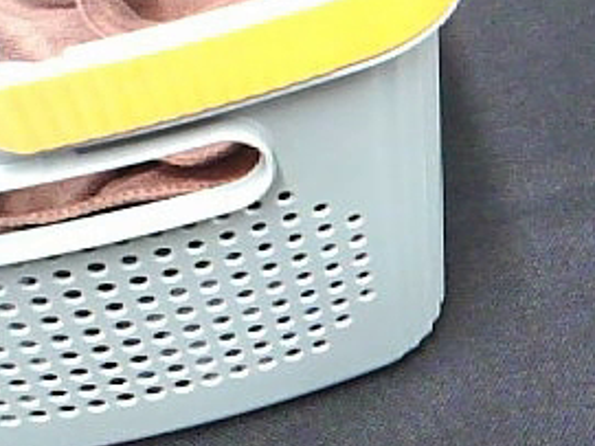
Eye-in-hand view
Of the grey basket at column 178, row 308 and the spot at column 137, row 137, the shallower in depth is the spot at column 137, row 137.
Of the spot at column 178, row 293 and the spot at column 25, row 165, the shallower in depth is the spot at column 25, row 165.
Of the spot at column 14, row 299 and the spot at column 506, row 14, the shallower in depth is the spot at column 14, row 299.
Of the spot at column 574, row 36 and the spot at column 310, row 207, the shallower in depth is the spot at column 310, row 207.
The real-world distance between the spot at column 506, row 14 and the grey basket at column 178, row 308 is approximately 29cm.
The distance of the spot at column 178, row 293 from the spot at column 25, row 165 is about 8cm.
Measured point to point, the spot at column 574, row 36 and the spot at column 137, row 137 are 32cm apart.
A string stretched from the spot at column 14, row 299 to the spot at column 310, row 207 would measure 10cm.
